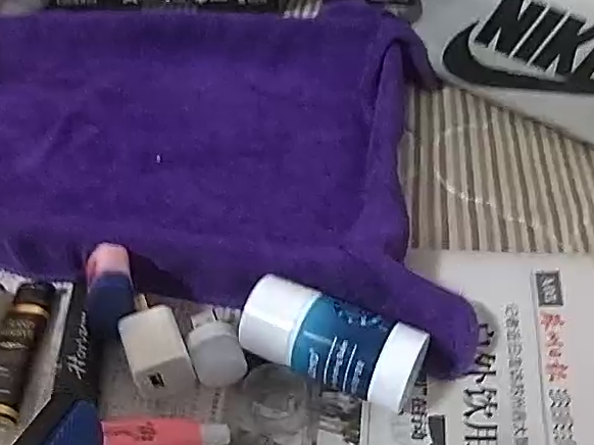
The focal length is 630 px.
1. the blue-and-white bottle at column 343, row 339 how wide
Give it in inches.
1.4 inches.
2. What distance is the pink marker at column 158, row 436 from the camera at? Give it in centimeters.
23.3 centimeters.
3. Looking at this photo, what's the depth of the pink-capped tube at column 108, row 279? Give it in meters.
0.252 meters.
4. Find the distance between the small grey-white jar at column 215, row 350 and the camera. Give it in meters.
0.256 meters.
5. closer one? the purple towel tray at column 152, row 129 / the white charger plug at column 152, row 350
The white charger plug.
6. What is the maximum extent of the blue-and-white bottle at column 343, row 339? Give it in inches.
3.1 inches.
